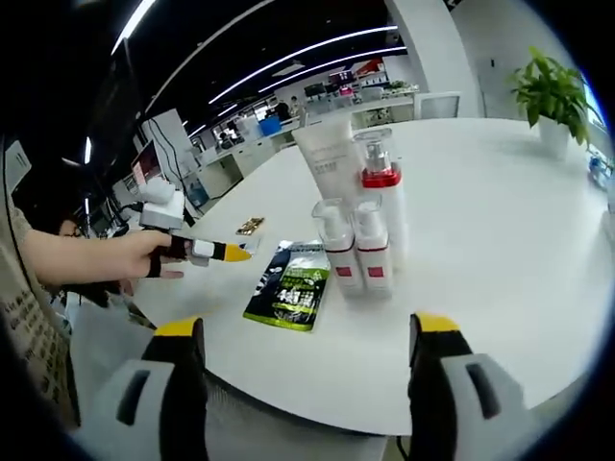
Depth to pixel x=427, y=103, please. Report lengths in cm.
80.1 cm.
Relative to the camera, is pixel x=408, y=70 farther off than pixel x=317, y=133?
Yes.
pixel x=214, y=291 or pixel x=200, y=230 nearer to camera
Pixel x=214, y=291.
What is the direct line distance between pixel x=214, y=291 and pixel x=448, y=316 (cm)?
36.2 cm.
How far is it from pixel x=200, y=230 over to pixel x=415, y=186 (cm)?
63.5 cm.
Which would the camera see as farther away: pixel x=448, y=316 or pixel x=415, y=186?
Pixel x=415, y=186.
